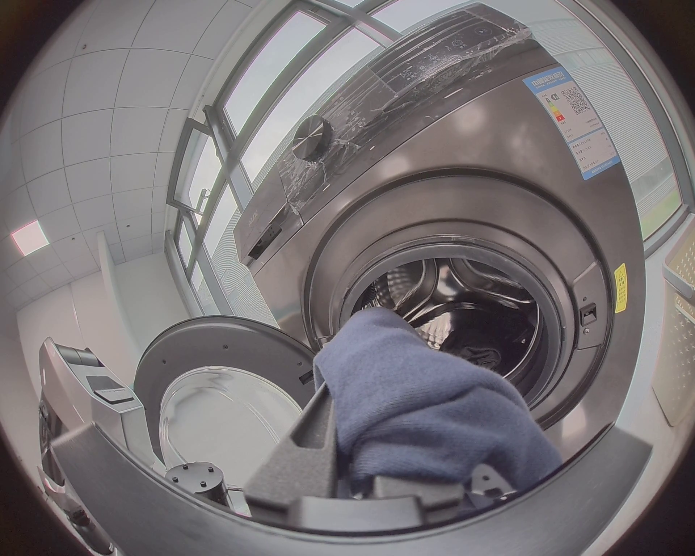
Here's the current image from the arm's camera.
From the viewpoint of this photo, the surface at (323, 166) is 206 mm away.
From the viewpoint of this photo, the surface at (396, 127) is 155 mm away.
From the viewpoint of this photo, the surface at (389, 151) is 169 mm away.
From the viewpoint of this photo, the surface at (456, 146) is 137 mm away.
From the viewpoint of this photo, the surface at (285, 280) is 322 mm away.
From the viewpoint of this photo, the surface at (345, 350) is 91 mm away.
